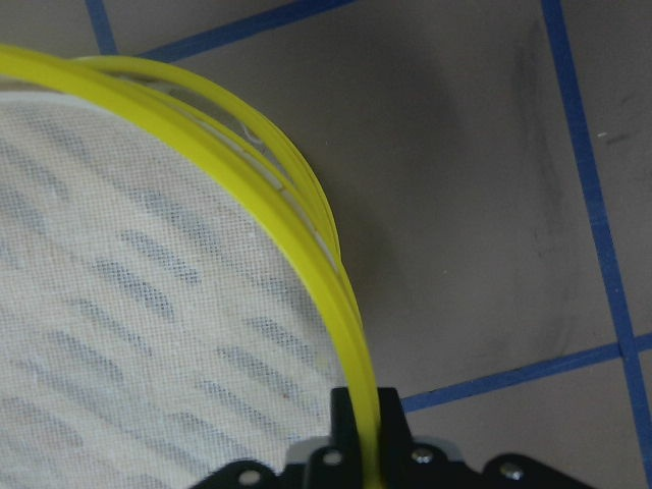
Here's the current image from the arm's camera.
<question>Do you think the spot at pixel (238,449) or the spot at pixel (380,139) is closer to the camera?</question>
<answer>spot at pixel (238,449)</answer>
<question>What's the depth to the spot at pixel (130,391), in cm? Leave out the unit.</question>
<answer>16</answer>
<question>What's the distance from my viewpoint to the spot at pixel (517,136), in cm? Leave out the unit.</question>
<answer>26</answer>
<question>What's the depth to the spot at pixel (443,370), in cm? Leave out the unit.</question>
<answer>28</answer>
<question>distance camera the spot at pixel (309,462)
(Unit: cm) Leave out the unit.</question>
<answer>11</answer>
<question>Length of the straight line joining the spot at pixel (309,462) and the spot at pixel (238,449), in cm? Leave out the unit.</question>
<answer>7</answer>
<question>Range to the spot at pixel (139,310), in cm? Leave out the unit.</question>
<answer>16</answer>
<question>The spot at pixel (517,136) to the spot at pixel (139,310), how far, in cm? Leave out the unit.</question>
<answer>21</answer>
